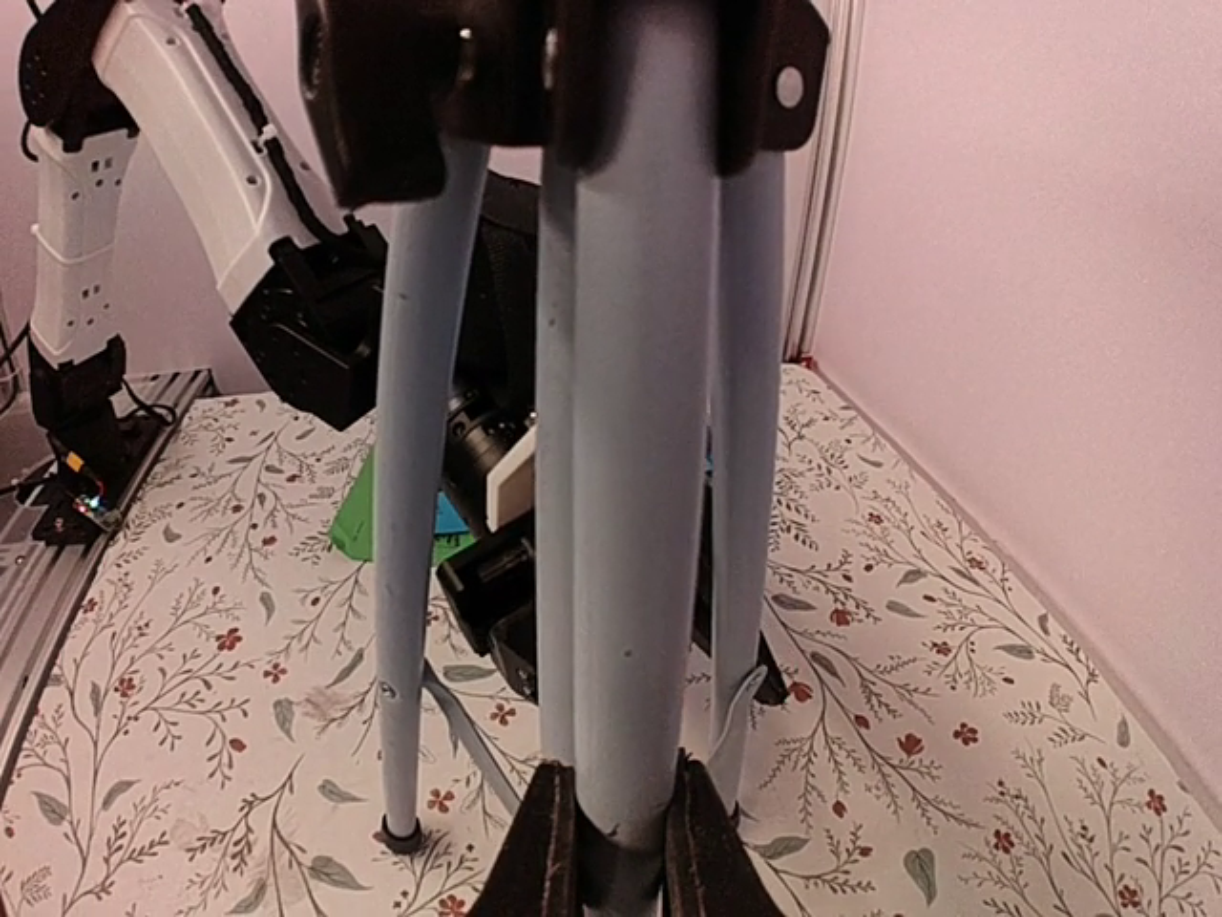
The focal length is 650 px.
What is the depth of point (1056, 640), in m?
0.385
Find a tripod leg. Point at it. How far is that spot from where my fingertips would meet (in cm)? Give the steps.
Where the fingertips would meet: at (622, 788), depth: about 9.3 cm
Tripod leg: at (646, 201), depth: about 5.0 cm
Forward = object depth - fingertip depth = 5.0 - 9.3 = -4.3 cm
Right of the fingertips: about 0.1 cm
Down from the fingertips: about -7.3 cm
Total distance = sqrt(forward^2 + right^2 + down^2) = sqrt((-4.3)^2 + 0.1^2 + (-7.3)^2) = 8.5 cm
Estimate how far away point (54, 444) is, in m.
0.408
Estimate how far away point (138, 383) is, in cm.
63.5
